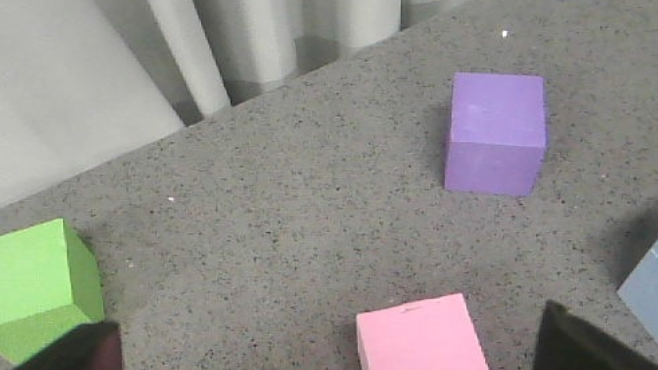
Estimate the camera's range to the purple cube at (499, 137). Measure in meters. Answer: 0.422 m
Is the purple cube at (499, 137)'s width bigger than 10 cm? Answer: no
